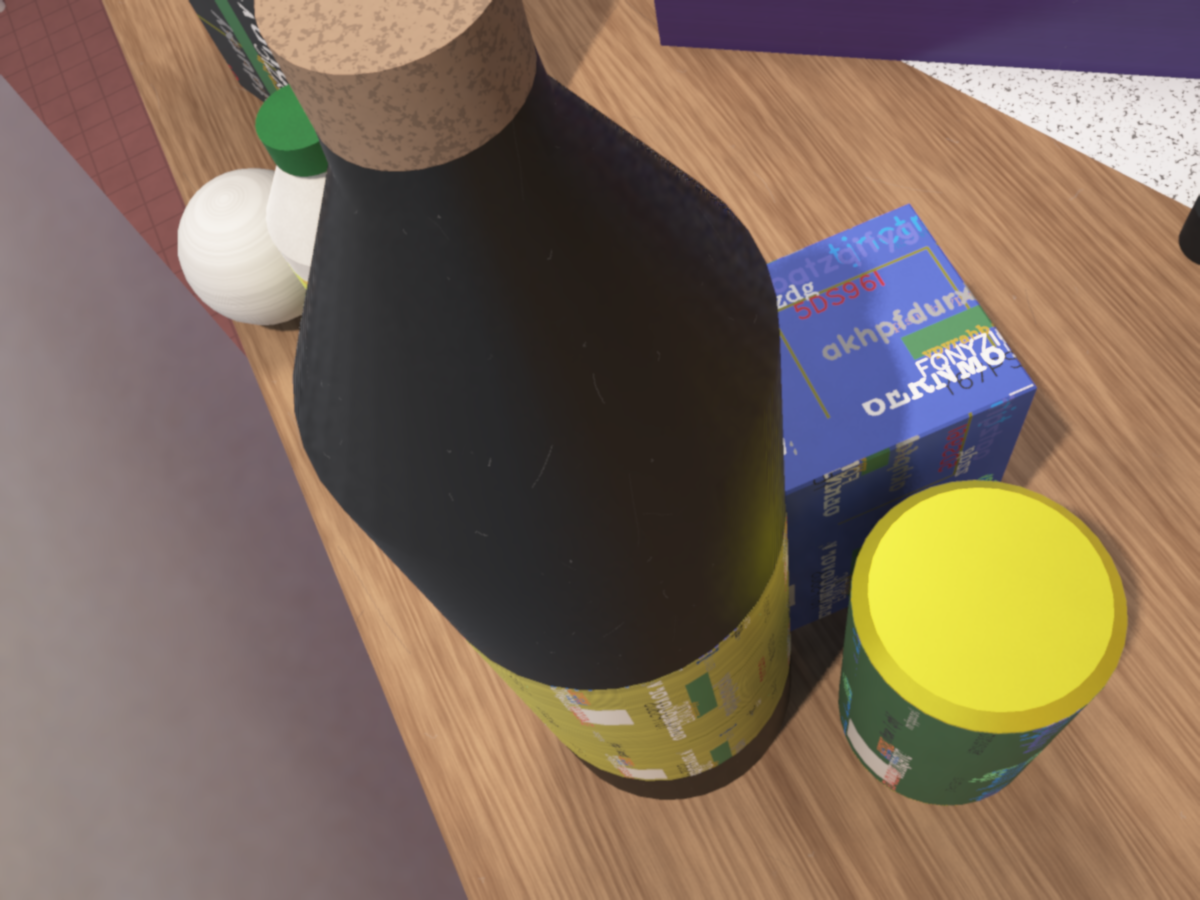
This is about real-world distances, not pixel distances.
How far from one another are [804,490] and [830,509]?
0.023 m

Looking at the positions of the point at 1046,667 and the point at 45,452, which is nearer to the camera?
the point at 1046,667

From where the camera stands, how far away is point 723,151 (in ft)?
1.652

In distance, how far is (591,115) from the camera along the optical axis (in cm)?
15.7

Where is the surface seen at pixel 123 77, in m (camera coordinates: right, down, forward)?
(-0.739, -0.577, 1.711)

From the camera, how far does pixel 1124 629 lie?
268mm

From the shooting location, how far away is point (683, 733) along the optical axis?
0.294 meters

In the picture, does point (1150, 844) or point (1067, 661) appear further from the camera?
point (1150, 844)

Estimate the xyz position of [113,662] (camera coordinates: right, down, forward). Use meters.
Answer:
(-0.230, 0.101, 0.523)

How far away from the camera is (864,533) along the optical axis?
340 mm

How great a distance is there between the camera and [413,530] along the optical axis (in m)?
0.177

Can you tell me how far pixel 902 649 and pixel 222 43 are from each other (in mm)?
445

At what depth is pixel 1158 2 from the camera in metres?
0.449

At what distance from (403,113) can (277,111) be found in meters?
0.262

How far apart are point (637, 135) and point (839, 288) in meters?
0.230

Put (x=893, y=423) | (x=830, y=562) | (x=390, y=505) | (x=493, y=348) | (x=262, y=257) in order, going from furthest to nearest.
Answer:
(x=262, y=257) → (x=830, y=562) → (x=893, y=423) → (x=390, y=505) → (x=493, y=348)

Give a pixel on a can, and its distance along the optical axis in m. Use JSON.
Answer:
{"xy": [974, 638], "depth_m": 0.269}

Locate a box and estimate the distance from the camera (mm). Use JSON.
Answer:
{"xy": [881, 393], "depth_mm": 299}

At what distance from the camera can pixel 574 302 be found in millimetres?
152
